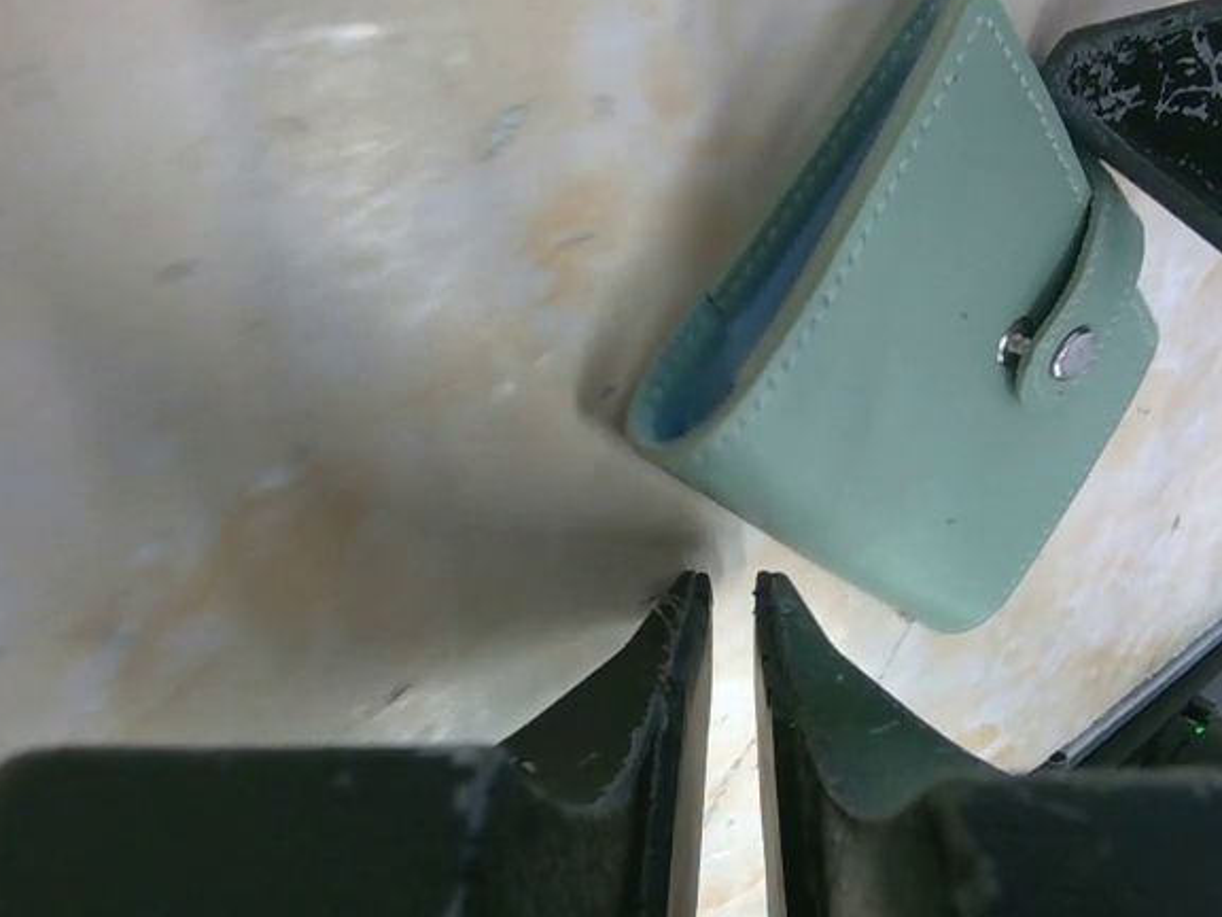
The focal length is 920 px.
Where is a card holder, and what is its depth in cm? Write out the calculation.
Location: (889, 385)
Edge pixels: (789, 544), (1064, 131)
Apparent size = √((1064 - 789)² + (544 - 131)²) = 496 px
True size ≈ 7.3 cm
Distance from the camera = focal length × true size / apparent size = 920 × 7.3 / 496 = 13.5 cm
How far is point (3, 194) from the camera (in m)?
0.07
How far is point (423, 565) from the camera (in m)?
0.12
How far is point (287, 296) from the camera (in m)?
0.09
